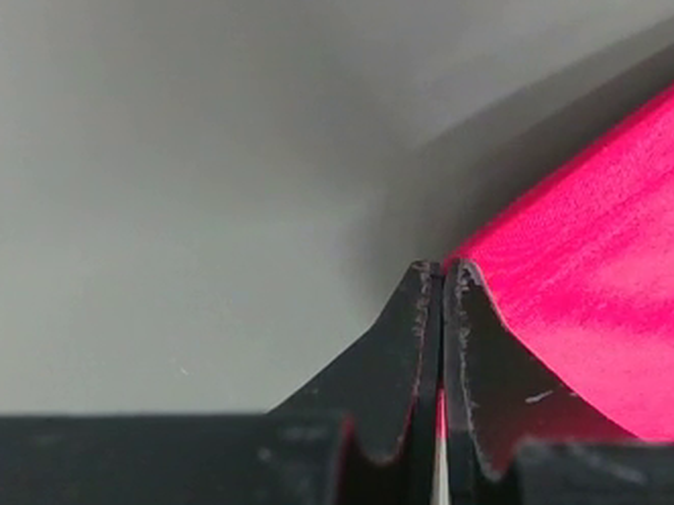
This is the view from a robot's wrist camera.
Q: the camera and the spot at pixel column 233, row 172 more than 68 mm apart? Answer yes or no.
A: yes
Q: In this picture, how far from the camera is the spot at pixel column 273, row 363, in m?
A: Approximately 0.184 m.
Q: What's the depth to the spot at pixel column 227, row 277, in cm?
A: It's about 17.1 cm away.
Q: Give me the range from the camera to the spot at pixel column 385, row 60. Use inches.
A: Depth: 5.9 in.
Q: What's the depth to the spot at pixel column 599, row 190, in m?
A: The spot at pixel column 599, row 190 sits about 0.161 m away.
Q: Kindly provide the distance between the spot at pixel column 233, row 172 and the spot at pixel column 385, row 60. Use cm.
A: Roughly 3.7 cm.
